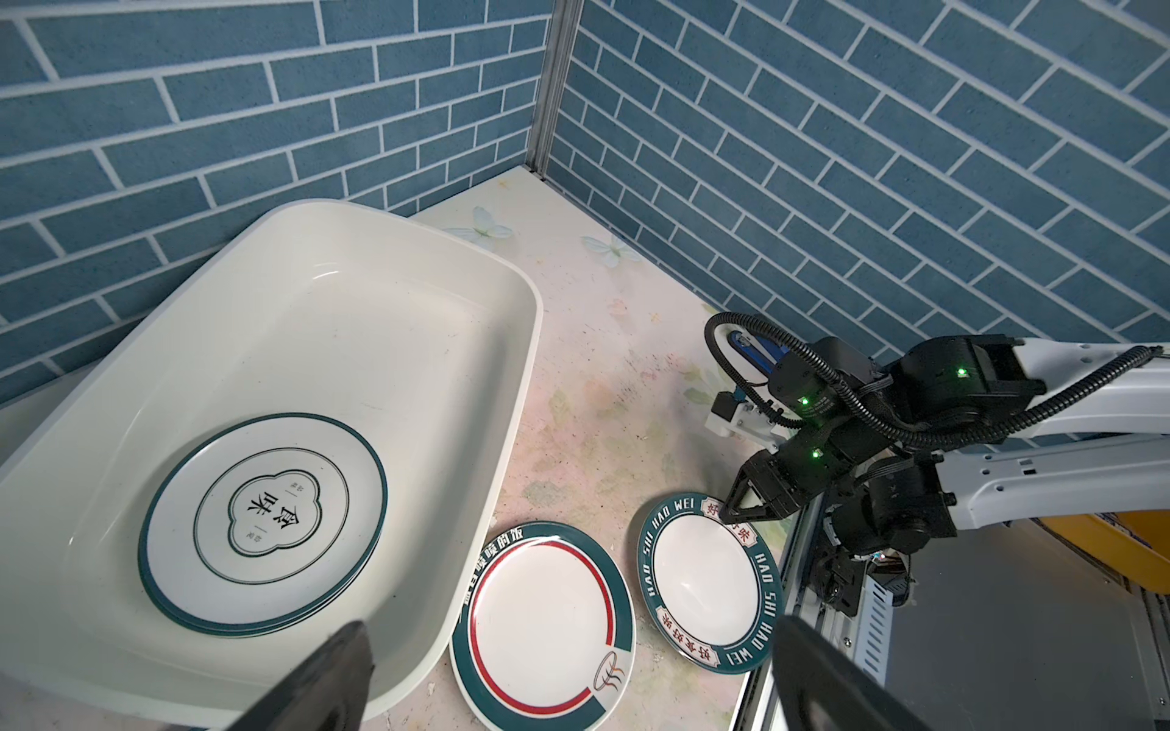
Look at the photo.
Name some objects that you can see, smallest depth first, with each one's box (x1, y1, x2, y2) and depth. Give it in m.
- white plate: [139, 414, 387, 636], 0.362 m
- white plate: [450, 522, 634, 731], 0.398 m
- white plate: [639, 493, 781, 674], 0.473 m
- white plastic basin: [0, 200, 542, 726], 0.522 m

